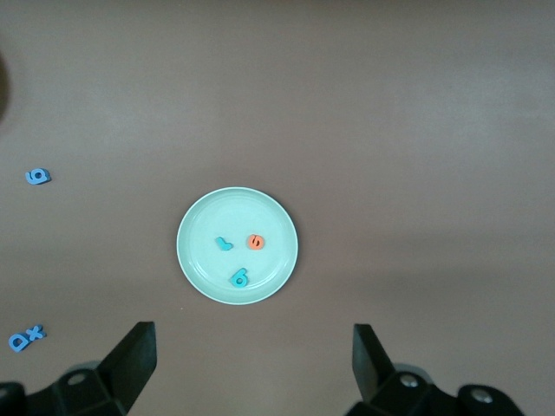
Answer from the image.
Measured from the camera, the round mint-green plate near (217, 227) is 564 millimeters away.
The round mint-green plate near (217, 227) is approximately 198 millimeters in width.
